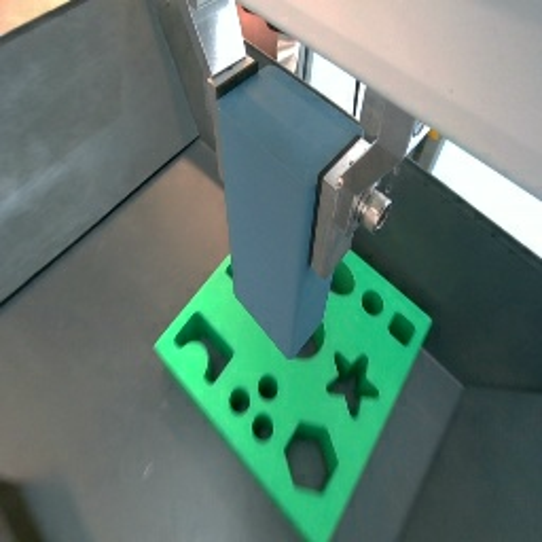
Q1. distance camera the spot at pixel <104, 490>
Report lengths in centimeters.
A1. Roughly 35.3cm from the viewpoint.

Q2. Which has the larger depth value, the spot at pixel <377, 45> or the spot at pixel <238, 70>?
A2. The spot at pixel <238, 70>.

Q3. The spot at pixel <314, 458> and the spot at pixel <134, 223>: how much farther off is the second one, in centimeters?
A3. Close to 13.0cm.

